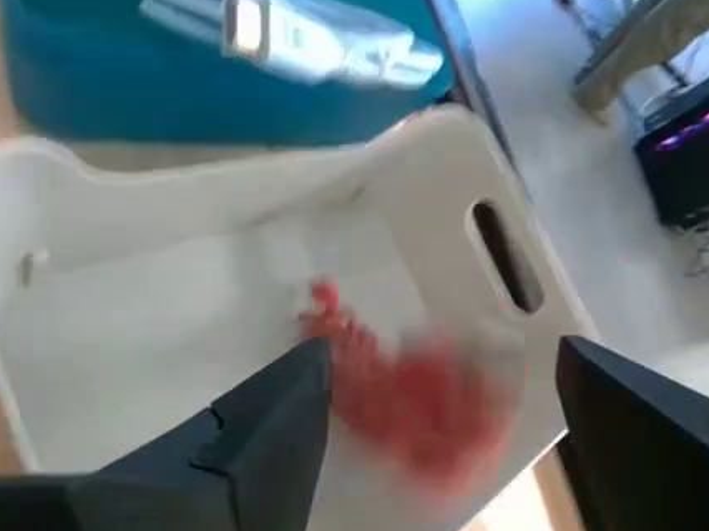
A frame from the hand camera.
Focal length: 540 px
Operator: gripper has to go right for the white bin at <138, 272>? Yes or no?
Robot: No.
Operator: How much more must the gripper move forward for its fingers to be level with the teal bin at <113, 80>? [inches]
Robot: About 3.6 inches.
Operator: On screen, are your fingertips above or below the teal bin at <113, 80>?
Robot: Below.
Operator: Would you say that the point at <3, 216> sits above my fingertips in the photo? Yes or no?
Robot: Yes.
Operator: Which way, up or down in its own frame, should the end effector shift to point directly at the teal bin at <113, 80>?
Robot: Up.
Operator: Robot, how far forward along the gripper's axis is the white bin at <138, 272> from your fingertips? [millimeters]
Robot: About 92 millimeters.
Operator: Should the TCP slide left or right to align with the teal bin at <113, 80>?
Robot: Left.
